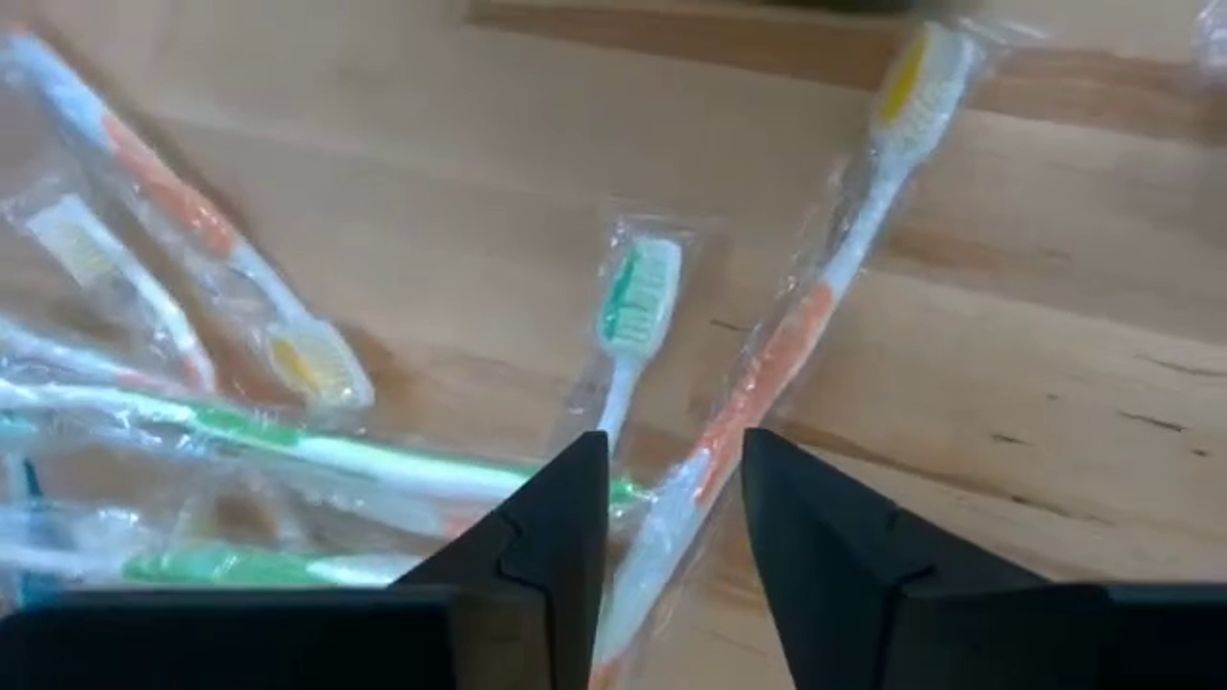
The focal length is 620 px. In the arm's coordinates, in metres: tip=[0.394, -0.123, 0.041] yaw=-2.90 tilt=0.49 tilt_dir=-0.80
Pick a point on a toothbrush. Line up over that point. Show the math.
Toothbrush: at (296, 342)
Spot straight below the gripper: (716, 430)
Gap right in the picture ≈ -0.116 m
Gap up in the picture ≈ 0.023 m
Picture right, in the arm's axes = (cos(yaw), sin(yaw)) = (cos(-2.90), sin(-2.90)) = (-0.971, -0.239)
Picture up, in the arm's axes = (-sin(yaw), cos(yaw)) = (0.239, -0.971)
Move = gap right × picture right + gap up × picture up = -0.116 × (-0.971, -0.239) + 0.023 × (0.239, -0.971) = (0.118, 0.005) m
Goal = tip + move = (0.394, -0.123) + (0.118, 0.005) = (0.512, -0.118) m
Length of the move = √(0.118² + 0.005²) = 0.118 m
Lined up before the move (within 0.02 m)? 0.118 ≥ 0.02, so no
